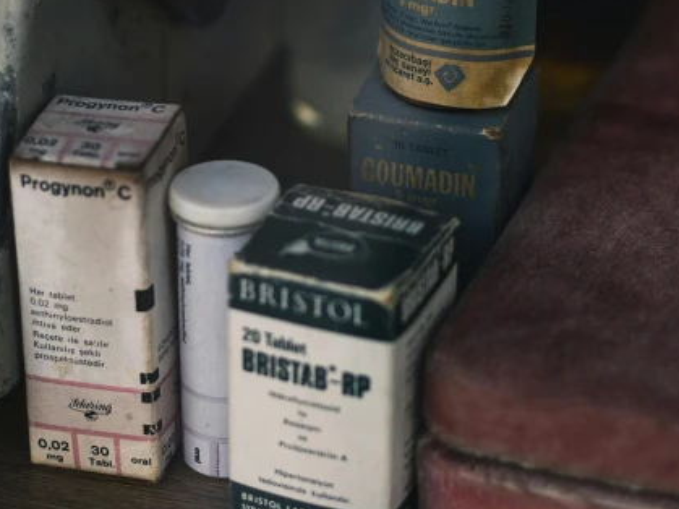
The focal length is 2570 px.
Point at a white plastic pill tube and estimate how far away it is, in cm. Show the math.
Position in the image: (203, 292)
Edge pixels: (196, 470), (222, 162)
Apparent size = √((222 − 196)² + (470 − 162)²) = 309 px
True size ≈ 6.3 cm
Distance from the camera = focal length × true size ÷ apparent size = 2570 × 6.3 ÷ 309 = 52.4 cm
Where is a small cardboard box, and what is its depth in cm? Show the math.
Position in the image: (98, 284)
Edge pixels: (91, 99), (101, 472)
Apparent size = √((101 − 91)² + (472 − 99)²) = 373 px
True size ≈ 7.6 cm
Distance from the camera = focal length × true size ÷ apparent size = 2570 × 7.6 ÷ 373 = 52.4 cm
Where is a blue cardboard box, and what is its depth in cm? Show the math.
Position in the image: (446, 159)
Edge pixels: (350, 125), (527, 187)
Apparent size = √((527 − 350)² + (187 − 125)²) = 188 px
True size ≈ 3.9 cm
Distance from the camera = focal length × true size ÷ apparent size = 2570 × 3.9 ÷ 188 = 53.3 cm
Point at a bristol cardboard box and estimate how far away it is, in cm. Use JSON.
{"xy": [334, 368], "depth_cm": 49.6}
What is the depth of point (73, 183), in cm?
50.9
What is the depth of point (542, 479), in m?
0.500
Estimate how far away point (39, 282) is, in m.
0.521
